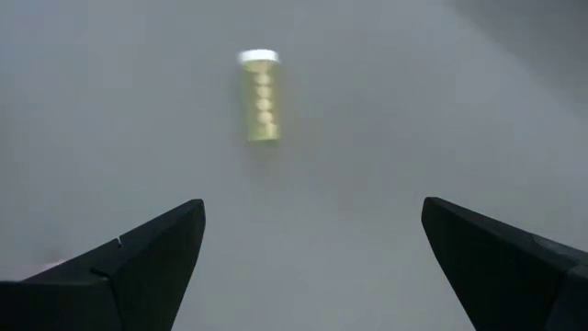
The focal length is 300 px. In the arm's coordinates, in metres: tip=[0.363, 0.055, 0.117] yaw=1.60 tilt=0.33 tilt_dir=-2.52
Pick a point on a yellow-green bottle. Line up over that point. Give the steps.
Yellow-green bottle: pixel (260, 97)
Where the gripper would land: (335, 175)
Error right in the picture ≈ -0.056 m
Error up in the picture ≈ 0.059 m
Picture right, in the arm's axes = (cos(yaw), sin(yaw)) = (cos(1.60), sin(1.60)) = (-0.029, 1.000)
Picture up, in the arm's axes = (-sin(yaw), cos(yaw)) = (-1.000, -0.029)
Move = error right × picture right + error up × picture up = -0.056 × (-0.029, 1.000) + 0.059 × (-1.000, -0.029) = (-0.057, -0.058) m
New position = tip + move = (0.363, 0.055) + (-0.057, -0.058) = (0.306, -0.003) m
Length of the move = √((-0.057)² + (-0.058)²) = 0.081 m
Lined up before the move (within 0.02 m)? 0.081 ≥ 0.02, so no
